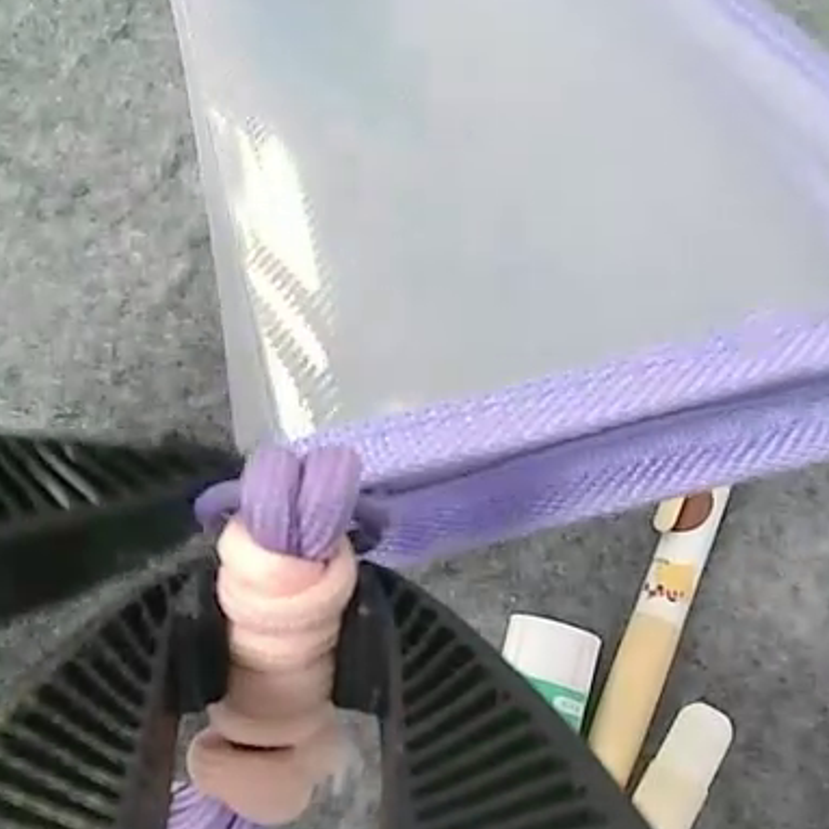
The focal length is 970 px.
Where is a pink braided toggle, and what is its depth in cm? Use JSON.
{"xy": [269, 743], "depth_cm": 12.4}
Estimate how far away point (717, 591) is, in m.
0.23
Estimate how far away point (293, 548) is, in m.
0.12
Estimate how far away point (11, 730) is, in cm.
9.3
